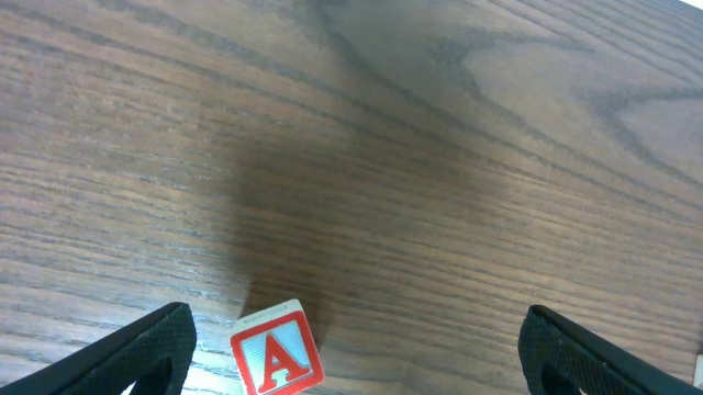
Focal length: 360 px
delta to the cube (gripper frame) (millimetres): left 29, down 42 and forward 26
